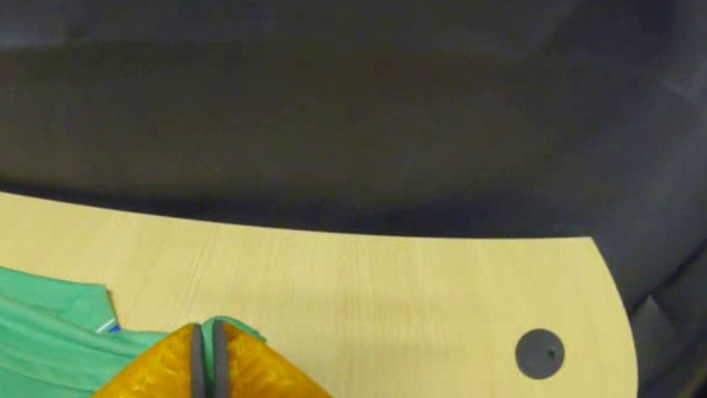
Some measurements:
(1) Estimate how far from the lens the point at (414,344) is.
Solution: 25.7 cm.
(2) Estimate how far from the lens the point at (442,28) is.
Solution: 22.5 cm.
(3) Estimate how far from the lens the point at (247,348) is.
Solution: 11.7 cm.
